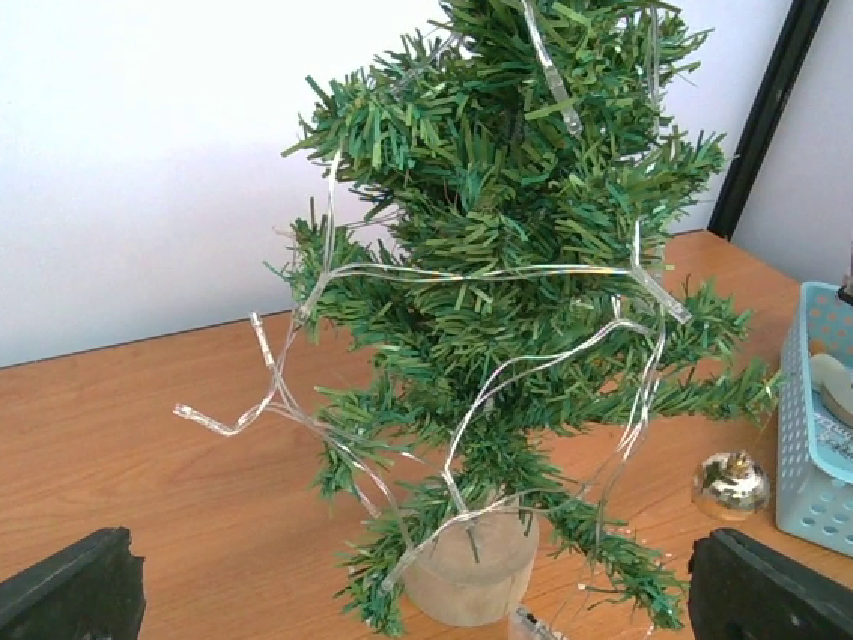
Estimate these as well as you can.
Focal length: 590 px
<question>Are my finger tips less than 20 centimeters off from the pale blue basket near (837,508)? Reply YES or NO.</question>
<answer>NO</answer>
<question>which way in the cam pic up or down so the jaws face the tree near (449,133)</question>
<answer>Move up in the image.</answer>
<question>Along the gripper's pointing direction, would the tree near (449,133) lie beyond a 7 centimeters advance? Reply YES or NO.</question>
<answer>YES</answer>
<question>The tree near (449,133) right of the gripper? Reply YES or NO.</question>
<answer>YES</answer>
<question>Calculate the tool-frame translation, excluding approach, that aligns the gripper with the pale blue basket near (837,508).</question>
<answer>It's 30.0 centimeters to the right and 20.2 centimeters down.</answer>
